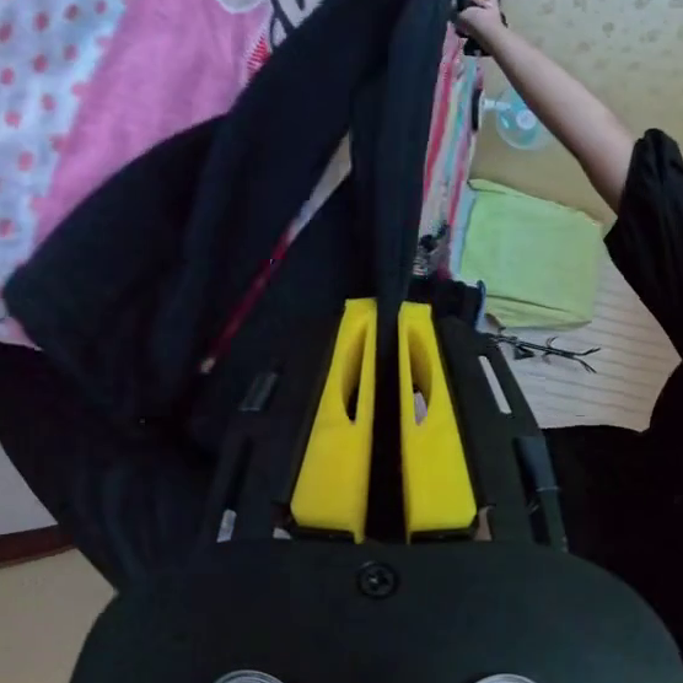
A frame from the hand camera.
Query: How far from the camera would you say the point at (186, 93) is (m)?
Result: Roughly 0.148 m from the viewpoint.
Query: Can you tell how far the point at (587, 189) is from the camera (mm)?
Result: About 1548 mm.
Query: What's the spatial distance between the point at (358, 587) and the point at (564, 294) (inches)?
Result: They're about 88.2 in apart.
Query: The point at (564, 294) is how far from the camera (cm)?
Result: Depth: 180.5 cm.
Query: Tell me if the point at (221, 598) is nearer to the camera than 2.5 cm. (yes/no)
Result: no
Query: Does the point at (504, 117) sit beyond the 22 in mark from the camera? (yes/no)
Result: yes
